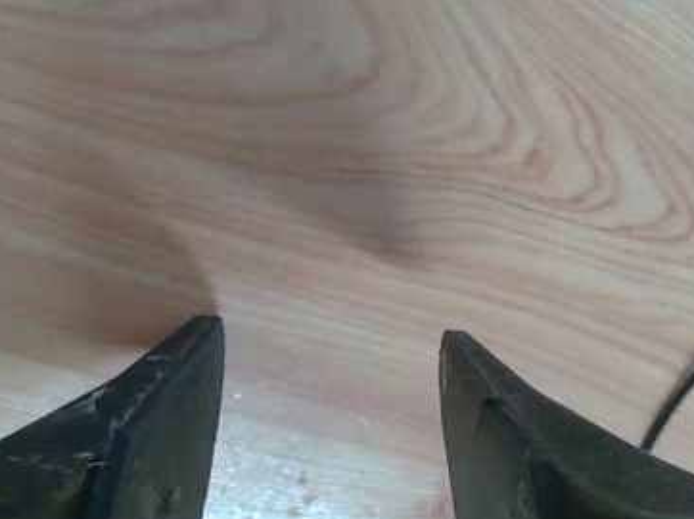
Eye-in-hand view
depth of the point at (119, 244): 139 mm
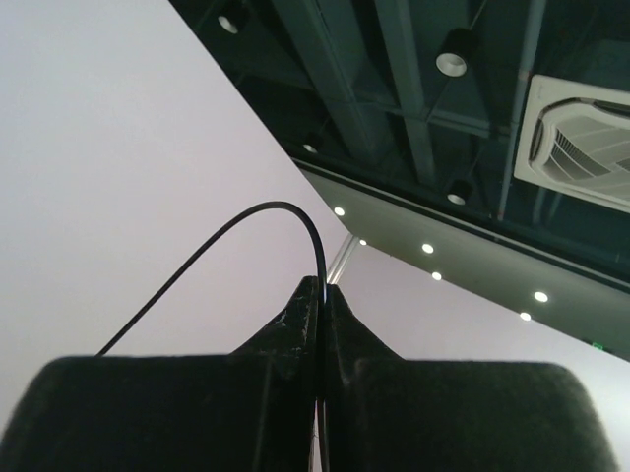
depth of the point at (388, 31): 2325 mm
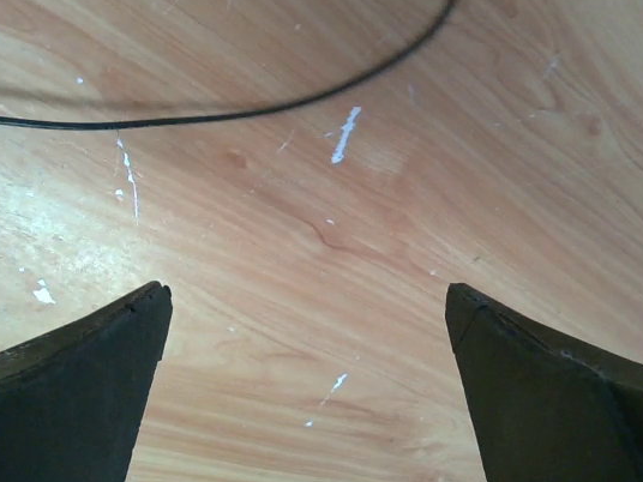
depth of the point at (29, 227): 178 mm
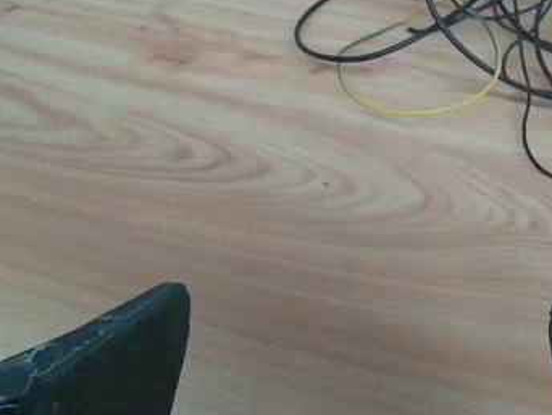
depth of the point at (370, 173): 265 mm
